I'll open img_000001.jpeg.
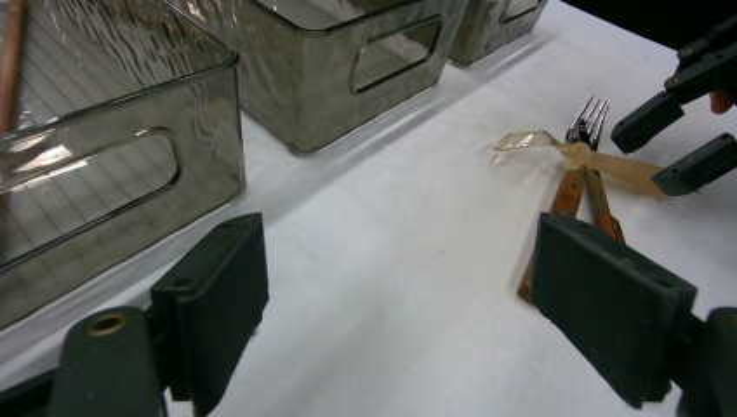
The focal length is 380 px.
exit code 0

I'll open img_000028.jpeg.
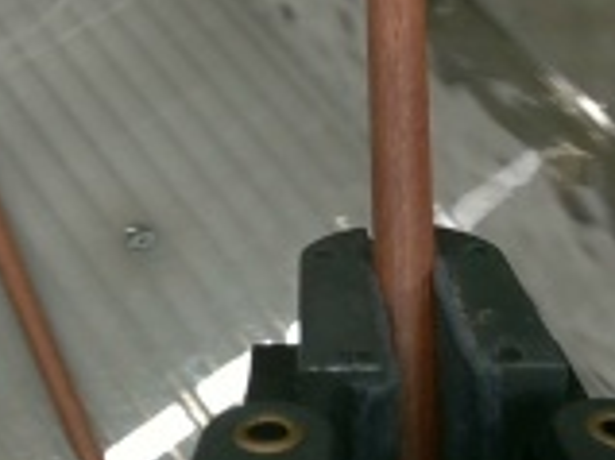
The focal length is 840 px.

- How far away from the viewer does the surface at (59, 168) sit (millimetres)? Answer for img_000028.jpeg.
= 240
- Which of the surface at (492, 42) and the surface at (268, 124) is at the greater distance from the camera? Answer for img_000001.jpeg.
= surface at (492, 42)
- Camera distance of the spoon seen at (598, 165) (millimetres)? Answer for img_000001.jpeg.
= 246
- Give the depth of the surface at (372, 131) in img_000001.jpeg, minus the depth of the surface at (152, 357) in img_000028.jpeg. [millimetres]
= 34
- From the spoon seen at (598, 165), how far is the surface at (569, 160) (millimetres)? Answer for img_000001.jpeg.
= 20
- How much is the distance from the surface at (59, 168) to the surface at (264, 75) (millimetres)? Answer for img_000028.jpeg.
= 67
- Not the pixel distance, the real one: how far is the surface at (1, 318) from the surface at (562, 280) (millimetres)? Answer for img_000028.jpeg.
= 153
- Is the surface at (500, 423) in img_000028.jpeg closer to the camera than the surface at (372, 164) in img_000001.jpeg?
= Yes.
